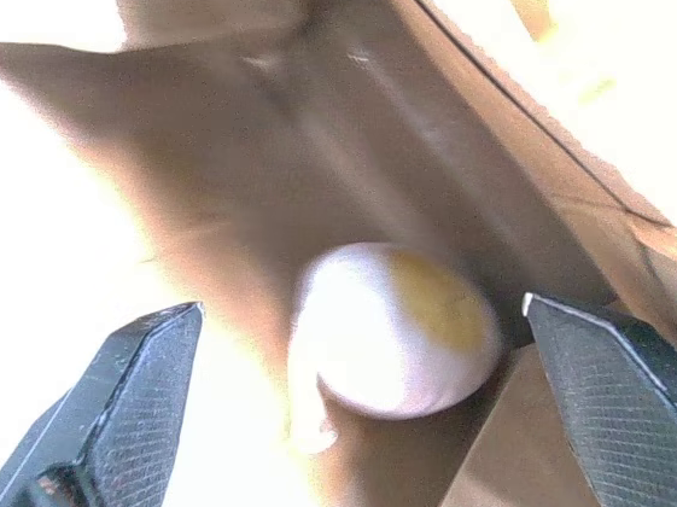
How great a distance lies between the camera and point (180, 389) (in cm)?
8.9

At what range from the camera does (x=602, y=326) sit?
0.257 ft

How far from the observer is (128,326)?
88 millimetres

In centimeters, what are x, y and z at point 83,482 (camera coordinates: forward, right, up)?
(5.7, -3.2, -2.9)

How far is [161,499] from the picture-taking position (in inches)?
3.09

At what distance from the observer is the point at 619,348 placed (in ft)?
0.242

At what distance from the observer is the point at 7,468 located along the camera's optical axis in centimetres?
6.0

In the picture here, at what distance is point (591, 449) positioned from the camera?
0.083m

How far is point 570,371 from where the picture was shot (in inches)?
3.51

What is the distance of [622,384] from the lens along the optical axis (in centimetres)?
7.3

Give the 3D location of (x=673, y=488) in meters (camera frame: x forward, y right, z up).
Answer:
(0.066, 0.046, -0.032)

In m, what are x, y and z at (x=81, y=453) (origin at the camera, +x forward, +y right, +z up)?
(0.056, -0.031, -0.025)
